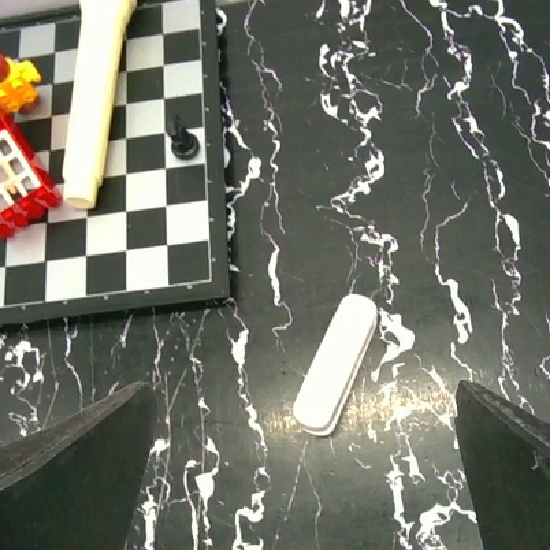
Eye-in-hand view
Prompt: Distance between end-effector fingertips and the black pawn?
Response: 36.1 cm

